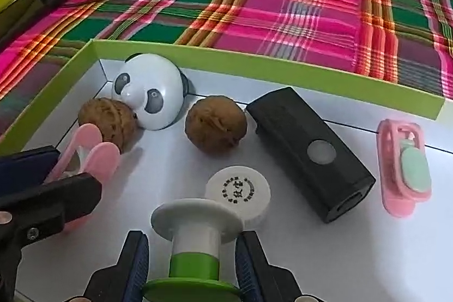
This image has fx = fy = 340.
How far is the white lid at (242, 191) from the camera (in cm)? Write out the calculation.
True span ≈ 2.6 cm
Edges: (217, 172), (266, 211)
Apparent span = √((266 - 217)² + (211 - 172)²) = 63 px
Depth = focal length · true span / apparent span = 340 · 2.6 / 63 = 14.0 cm
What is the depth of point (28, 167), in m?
0.138
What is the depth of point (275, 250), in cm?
13.4
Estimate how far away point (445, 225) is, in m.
0.123
